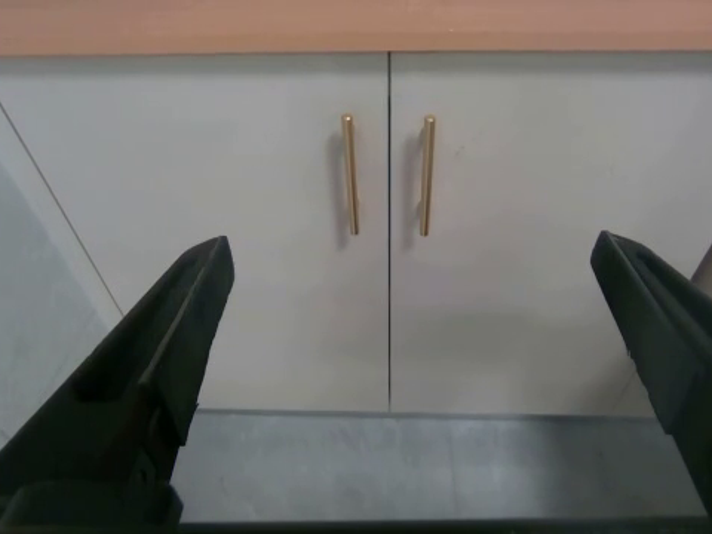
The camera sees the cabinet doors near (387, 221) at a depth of 0.60 meters.
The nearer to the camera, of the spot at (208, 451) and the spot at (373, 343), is the spot at (373, 343).
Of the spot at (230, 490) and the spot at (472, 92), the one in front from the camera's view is the spot at (472, 92).
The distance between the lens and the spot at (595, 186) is 0.55 meters.
